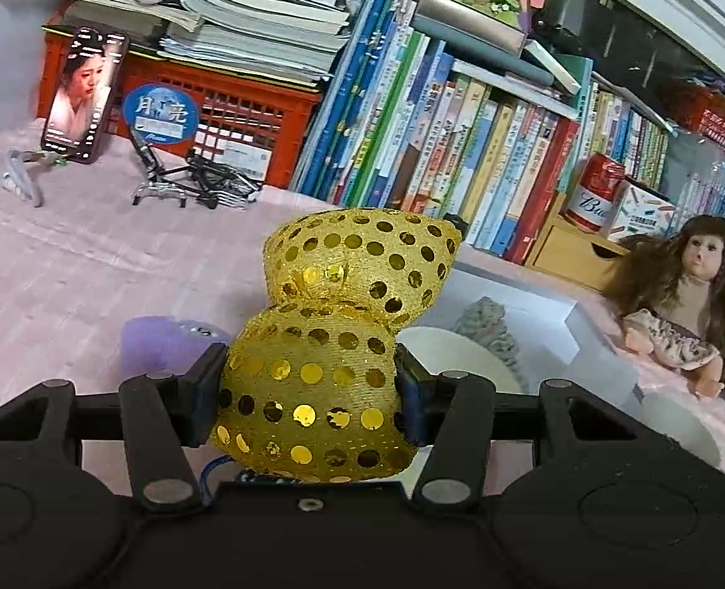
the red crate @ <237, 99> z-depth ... 53.3 cm
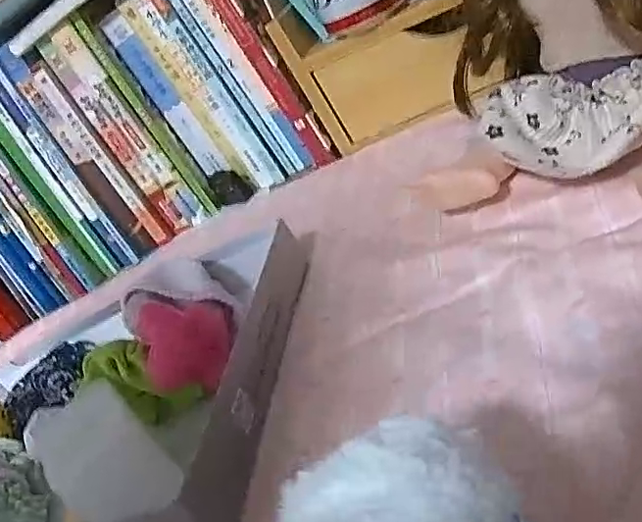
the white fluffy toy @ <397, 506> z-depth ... 13.2 cm
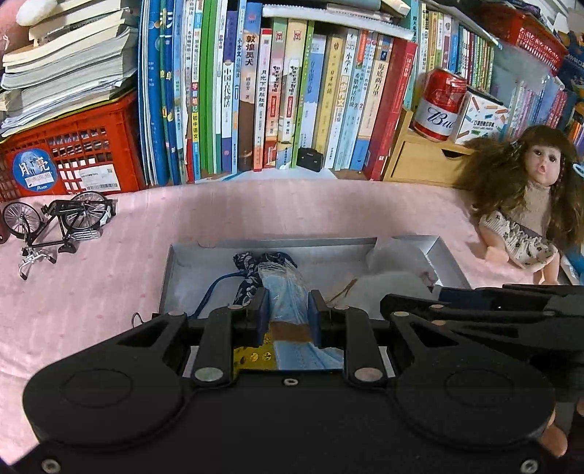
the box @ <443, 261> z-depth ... 28.4 cm
